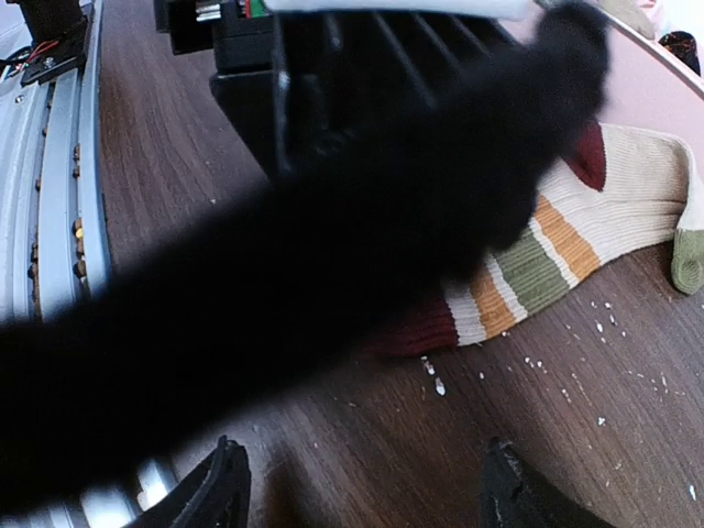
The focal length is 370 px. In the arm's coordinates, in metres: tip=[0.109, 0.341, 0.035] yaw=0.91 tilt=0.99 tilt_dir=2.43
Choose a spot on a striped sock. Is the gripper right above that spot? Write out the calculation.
Striped sock: pixel (629, 195)
Going straight down, the gripper lands at: (357, 464)
Gap right in the image ~ 0.162 m
Gap up in the image ~ 0.124 m
Image right, in the arm's axes = (cos(yaw), sin(yaw)) = (cos(0.91), sin(0.91)) = (0.614, 0.790)
Image up, in the arm's axes = (-sin(yaw), cos(yaw)) = (-0.790, 0.614)
Move = gap right * image right + gap up * image up = 0.162 * (0.614, 0.790) + 0.124 * (-0.790, 0.614) = (0.002, 0.204) m
Target = tip + move = (0.109, 0.341) + (0.002, 0.204) = (0.111, 0.545) m
Distance to move = sqrt(0.002**2 + 0.204**2) = 0.204 m
Lined up (within 0.02 m)? 0.204 >= 0.02, so no
